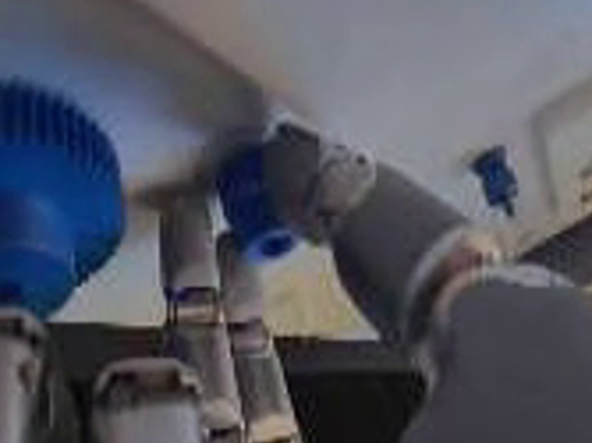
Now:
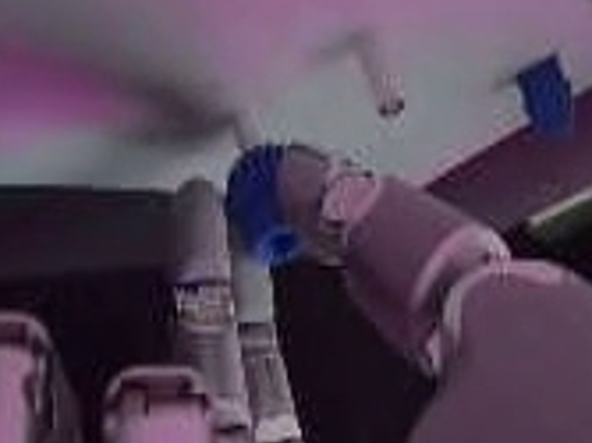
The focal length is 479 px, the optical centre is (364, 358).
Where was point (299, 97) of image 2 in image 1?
[325, 285]
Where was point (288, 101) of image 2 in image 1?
[318, 287]
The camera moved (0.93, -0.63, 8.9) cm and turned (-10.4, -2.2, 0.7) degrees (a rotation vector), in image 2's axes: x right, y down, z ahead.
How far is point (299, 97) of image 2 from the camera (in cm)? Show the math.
In image 1: (325, 285)
Lens distortion: too large to triangulate
Depth ≈ 14.1 cm
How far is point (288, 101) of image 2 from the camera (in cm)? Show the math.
In image 1: (318, 287)
Lens distortion: too large to triangulate
Depth ≈ 14.0 cm
